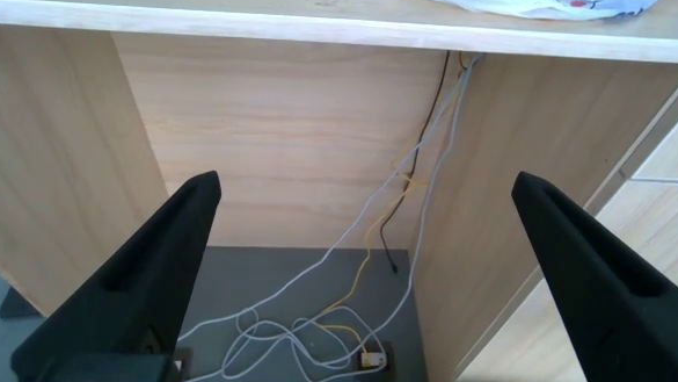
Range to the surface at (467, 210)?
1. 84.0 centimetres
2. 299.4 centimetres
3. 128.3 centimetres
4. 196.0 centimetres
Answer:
1. 84.0 centimetres
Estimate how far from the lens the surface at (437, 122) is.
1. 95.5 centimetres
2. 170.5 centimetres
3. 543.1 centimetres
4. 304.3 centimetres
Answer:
1. 95.5 centimetres
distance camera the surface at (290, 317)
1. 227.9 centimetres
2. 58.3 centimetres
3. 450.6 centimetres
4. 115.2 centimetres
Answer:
4. 115.2 centimetres
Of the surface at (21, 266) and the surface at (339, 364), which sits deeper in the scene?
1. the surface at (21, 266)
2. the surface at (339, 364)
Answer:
2. the surface at (339, 364)
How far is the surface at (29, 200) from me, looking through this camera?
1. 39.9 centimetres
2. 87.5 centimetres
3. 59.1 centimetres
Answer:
3. 59.1 centimetres
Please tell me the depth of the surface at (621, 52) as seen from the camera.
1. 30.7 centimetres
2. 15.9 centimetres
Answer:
1. 30.7 centimetres
